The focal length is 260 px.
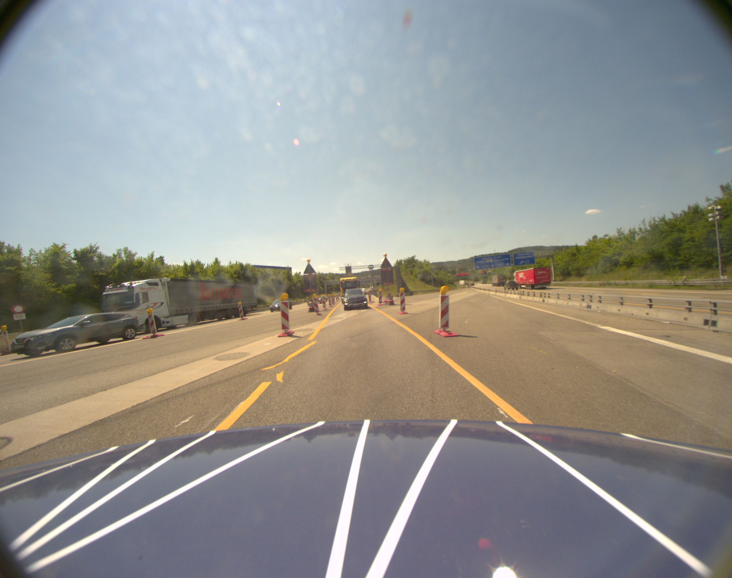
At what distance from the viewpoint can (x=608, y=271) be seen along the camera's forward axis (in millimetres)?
48756

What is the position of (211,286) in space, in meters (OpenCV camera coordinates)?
(-15.26, -0.57, 25.22)

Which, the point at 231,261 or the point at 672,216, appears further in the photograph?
the point at 231,261

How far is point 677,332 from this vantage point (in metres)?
8.06

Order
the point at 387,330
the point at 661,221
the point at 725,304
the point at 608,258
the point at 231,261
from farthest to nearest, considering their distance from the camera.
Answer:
the point at 231,261
the point at 608,258
the point at 661,221
the point at 725,304
the point at 387,330

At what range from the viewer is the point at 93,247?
3970 cm

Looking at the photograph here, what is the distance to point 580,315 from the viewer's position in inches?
505

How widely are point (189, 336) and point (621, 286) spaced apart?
50.2 m

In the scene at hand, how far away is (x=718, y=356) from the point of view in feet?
18.1

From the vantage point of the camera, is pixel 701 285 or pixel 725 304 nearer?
pixel 725 304

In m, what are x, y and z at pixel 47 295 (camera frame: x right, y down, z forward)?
(-40.70, 0.51, 32.66)

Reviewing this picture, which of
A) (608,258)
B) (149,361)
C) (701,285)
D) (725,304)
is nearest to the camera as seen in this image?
(149,361)

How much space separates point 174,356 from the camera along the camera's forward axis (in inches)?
320

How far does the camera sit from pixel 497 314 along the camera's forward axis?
14.9m

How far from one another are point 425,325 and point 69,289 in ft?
158

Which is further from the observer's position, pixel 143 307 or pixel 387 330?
pixel 143 307

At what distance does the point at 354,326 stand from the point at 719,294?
31402mm

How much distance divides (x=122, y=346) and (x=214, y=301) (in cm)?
1387

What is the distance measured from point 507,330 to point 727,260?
39.1 metres

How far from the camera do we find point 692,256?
30790mm

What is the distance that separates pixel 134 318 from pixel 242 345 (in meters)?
10.0

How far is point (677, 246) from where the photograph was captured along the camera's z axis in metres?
32.7

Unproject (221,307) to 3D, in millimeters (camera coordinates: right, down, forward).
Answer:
(-14759, 1602, 26010)
